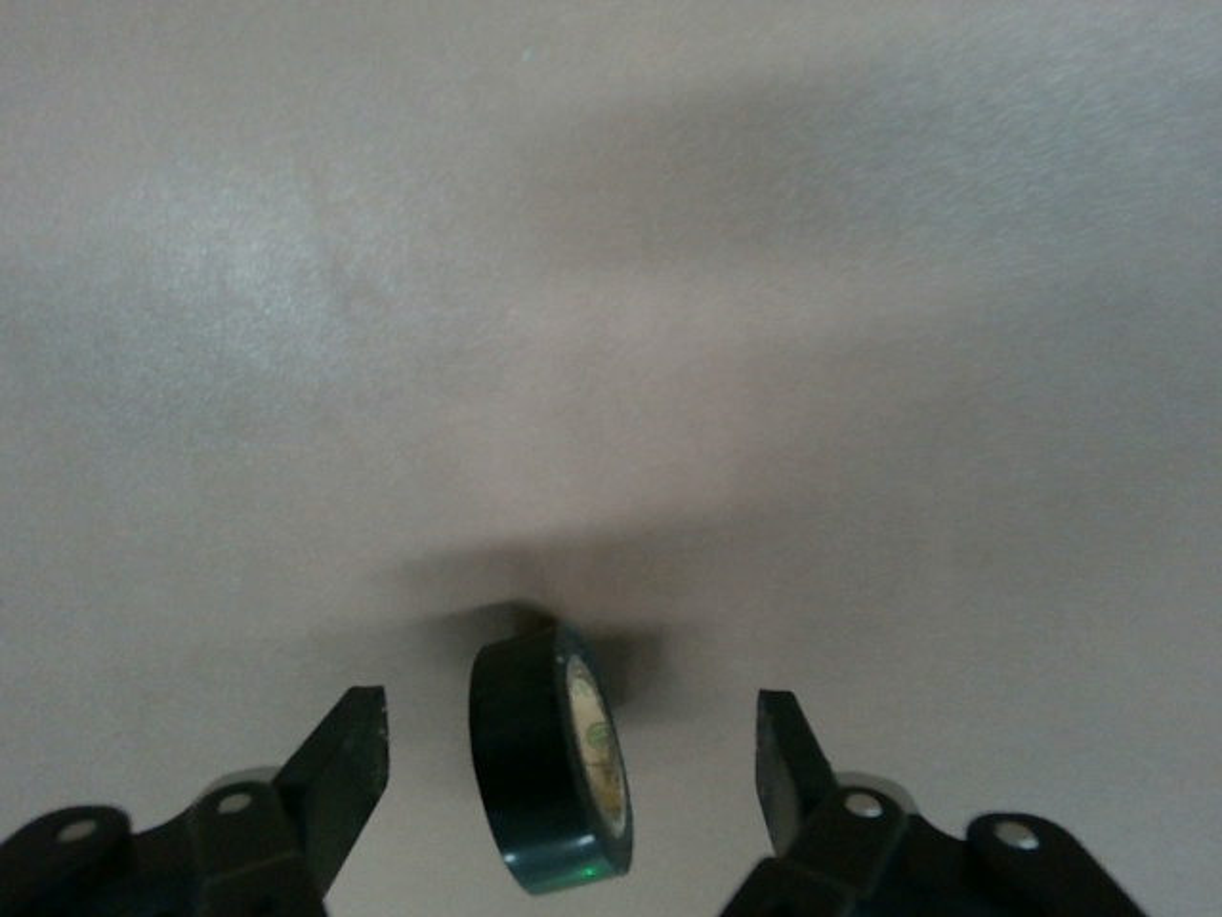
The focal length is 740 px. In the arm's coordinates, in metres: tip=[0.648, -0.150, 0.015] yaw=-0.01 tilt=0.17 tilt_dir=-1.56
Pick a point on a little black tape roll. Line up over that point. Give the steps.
Little black tape roll: at (543, 776)
Spot straight below the gripper: (570, 746)
Offset right in the image: about -0.003 m
Offset up in the image: about 0.016 m, after correcting for the viewing angle (in raw pixels, the point is below the landing spot)
Image right, in the arm's axes = (cos(yaw), sin(yaw)) = (cos(-0.01), sin(-0.01)) = (1.000, -0.010)
Image up, in the arm's axes = (-sin(yaw), cos(yaw)) = (0.010, 1.000)
Move = offset right * image right + offset up * image up = -0.003 * (1.000, -0.010) + 0.016 * (0.010, 1.000) = (-0.003, 0.016) m
Goal = tip + move = (0.648, -0.150) + (-0.003, 0.016) = (0.645, -0.134) m
Length of the move = sqrt((-0.003)^2 + 0.016^2) = 0.016 m
Lined up before the move (within 0.02 m)? 0.016 < 0.02, so yes
